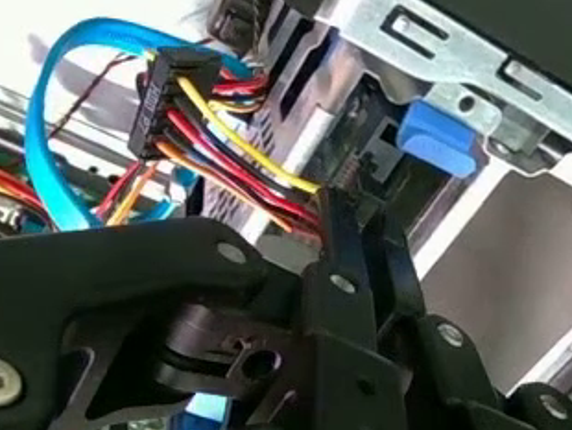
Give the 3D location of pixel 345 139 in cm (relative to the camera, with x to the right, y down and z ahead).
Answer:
(1.3, -1.6, 16.3)

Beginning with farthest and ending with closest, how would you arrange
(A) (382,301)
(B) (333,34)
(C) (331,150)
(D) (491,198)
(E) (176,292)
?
(D) (491,198) > (B) (333,34) > (C) (331,150) > (A) (382,301) > (E) (176,292)

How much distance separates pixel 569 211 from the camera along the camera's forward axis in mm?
218

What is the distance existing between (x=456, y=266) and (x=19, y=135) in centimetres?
18.5

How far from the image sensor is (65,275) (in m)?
0.089

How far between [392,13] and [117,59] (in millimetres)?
194

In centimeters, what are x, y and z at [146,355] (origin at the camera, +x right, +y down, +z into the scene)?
(-2.1, 2.1, 10.7)

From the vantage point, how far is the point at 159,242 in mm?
105

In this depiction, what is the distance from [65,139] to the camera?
1.035 ft

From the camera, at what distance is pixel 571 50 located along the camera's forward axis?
13.0 centimetres

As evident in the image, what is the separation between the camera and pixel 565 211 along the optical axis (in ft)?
0.723

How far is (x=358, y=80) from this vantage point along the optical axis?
0.159m

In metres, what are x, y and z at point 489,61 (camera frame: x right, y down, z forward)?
(0.037, -0.027, 0.134)

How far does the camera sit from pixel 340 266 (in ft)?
0.416

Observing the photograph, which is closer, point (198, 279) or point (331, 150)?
point (198, 279)

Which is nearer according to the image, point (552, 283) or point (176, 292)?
point (176, 292)

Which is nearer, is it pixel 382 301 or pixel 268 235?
pixel 382 301

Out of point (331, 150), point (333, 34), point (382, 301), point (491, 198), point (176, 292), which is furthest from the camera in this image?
point (491, 198)

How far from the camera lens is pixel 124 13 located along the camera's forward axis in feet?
0.952

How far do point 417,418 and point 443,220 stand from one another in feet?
0.226

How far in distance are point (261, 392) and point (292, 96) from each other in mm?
103

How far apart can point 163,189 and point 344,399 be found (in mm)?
195

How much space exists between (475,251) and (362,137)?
0.118 m
